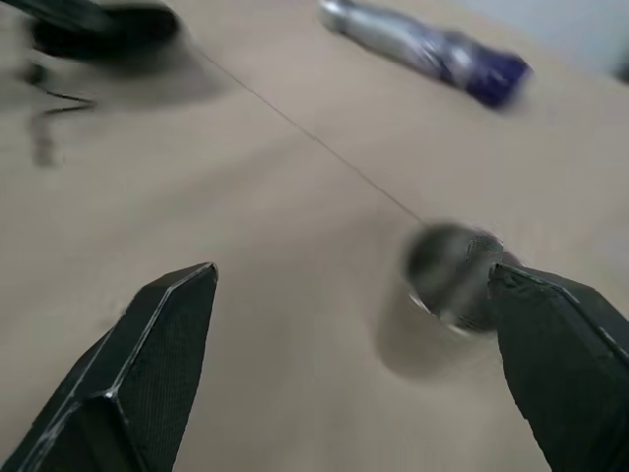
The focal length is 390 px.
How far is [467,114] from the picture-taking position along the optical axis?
40.3 cm

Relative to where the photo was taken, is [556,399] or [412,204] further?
[412,204]

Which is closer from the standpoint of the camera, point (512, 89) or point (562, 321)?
point (562, 321)

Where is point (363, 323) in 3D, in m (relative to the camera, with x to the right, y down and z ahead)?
(0.032, 0.053, 0.237)

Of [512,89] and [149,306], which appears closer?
[149,306]

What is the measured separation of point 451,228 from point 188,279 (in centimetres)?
16.8

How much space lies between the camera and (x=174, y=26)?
0.359 m

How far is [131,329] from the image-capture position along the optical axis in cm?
6.6

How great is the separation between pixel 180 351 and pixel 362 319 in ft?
0.575

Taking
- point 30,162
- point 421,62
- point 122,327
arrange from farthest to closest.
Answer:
point 421,62 → point 30,162 → point 122,327

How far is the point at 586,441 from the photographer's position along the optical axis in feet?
0.211

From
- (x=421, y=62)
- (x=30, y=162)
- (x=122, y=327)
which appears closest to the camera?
(x=122, y=327)

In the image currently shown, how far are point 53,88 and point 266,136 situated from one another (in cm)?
19.5

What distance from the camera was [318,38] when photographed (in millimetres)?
460

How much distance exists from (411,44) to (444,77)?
4.9cm

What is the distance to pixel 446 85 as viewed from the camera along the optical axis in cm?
43.1

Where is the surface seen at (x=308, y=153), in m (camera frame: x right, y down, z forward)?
(-0.003, -0.071, 0.339)

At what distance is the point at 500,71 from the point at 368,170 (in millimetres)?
182

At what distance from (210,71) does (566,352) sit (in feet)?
1.328

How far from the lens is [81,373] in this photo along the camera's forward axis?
0.059 meters

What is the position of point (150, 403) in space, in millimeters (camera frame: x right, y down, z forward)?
(-26, 28, 64)

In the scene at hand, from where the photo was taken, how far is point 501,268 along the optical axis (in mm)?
95

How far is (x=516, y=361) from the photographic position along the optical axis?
0.280ft
